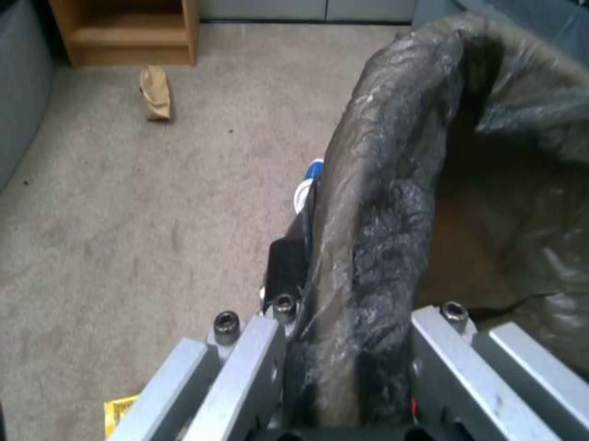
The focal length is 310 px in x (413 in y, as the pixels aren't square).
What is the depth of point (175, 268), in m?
0.653
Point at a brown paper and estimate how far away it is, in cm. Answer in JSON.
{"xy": [154, 78], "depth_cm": 98.5}
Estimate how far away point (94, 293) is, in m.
0.605
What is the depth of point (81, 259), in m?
0.646
